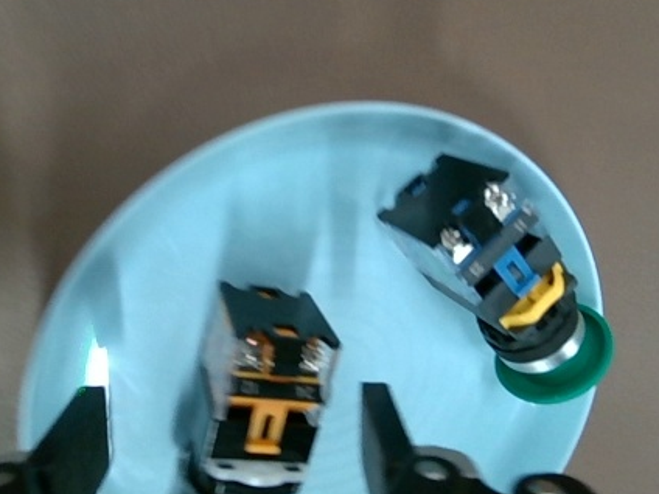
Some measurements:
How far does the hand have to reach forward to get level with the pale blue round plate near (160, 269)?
~0.4 in
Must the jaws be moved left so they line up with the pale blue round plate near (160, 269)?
Yes
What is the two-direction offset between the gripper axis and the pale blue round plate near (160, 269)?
0.9 in left and 1.4 in up
